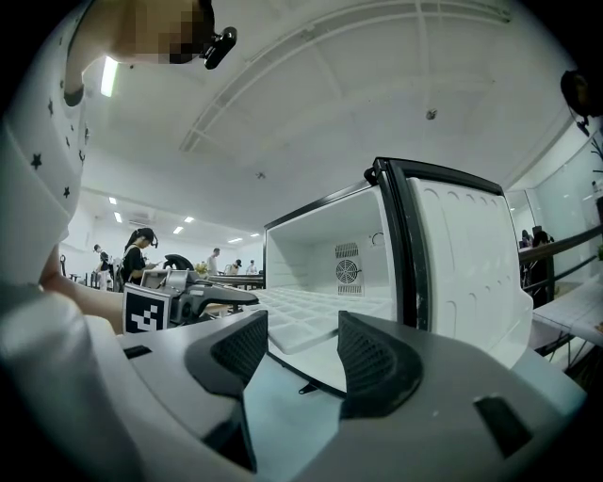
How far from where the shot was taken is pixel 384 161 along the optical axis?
0.19 metres

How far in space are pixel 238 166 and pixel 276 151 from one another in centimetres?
80.4

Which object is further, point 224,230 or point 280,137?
point 224,230

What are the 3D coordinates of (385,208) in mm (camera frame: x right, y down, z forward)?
(129, -52, 198)

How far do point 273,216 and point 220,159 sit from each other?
71.95 inches

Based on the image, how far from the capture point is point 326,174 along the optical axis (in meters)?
2.65

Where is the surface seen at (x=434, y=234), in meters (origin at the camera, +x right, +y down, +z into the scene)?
(0.175, -0.010, 0.148)

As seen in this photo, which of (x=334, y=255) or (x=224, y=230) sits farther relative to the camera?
(x=224, y=230)

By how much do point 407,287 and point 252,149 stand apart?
2.71 m

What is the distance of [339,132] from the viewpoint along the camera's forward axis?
181.3 cm

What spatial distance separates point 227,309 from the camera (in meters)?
1.29

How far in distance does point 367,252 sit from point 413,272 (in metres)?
0.28

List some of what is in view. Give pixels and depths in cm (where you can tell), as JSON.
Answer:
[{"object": "fridge", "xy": [330, 236], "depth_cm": 50.6}, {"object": "shelf", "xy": [301, 306]}]

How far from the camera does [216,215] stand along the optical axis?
10.411ft

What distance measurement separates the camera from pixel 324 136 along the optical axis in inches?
74.50

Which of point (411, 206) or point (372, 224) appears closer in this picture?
point (411, 206)

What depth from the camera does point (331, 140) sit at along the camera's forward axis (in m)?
1.96

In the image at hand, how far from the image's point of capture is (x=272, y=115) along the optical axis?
1572mm
